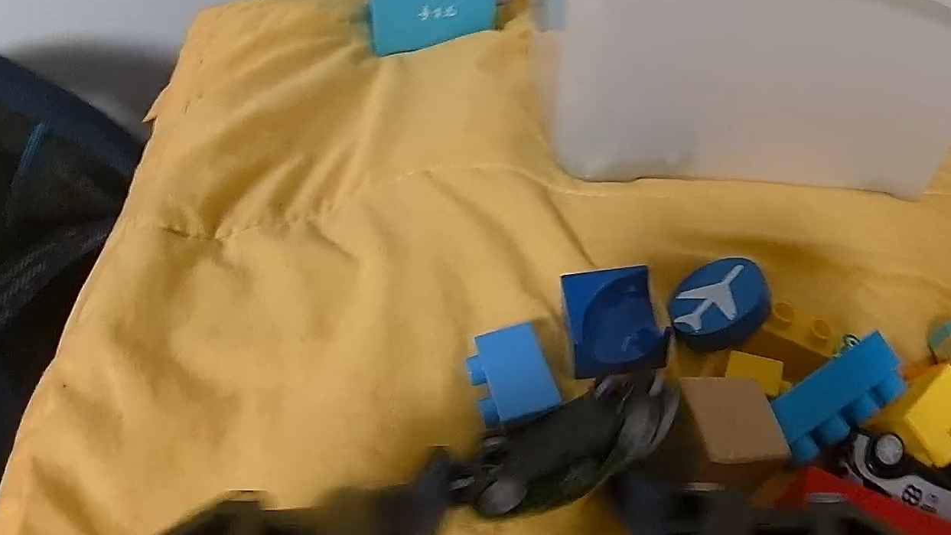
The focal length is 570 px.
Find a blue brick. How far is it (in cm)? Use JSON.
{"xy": [506, 363], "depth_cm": 17.4}
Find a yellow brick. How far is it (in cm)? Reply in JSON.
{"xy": [740, 360], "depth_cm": 18.4}
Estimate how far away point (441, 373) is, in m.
0.18
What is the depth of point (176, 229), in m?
0.19
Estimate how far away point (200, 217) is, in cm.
19.9
